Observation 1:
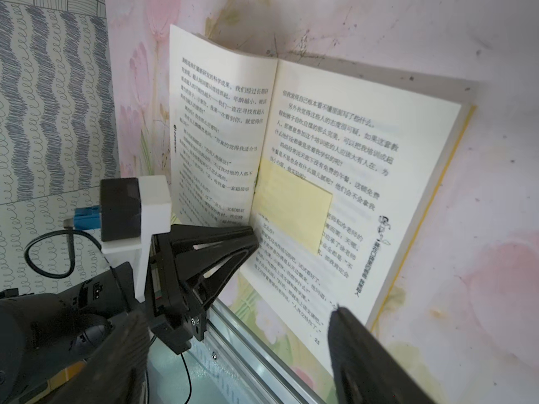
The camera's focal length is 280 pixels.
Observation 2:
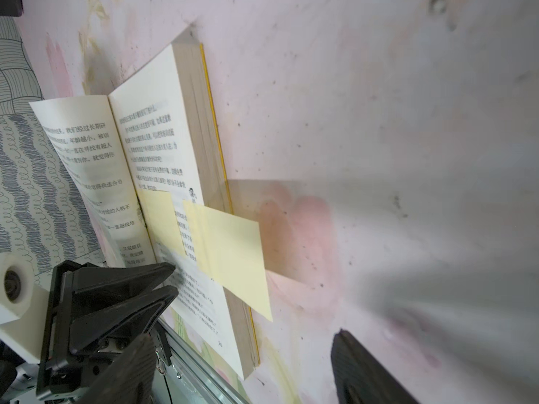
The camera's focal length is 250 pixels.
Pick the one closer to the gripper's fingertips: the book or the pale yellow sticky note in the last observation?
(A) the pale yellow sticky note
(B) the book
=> A
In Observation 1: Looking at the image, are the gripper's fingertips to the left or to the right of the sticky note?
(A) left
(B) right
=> A
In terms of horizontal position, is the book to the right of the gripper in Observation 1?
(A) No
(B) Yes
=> B
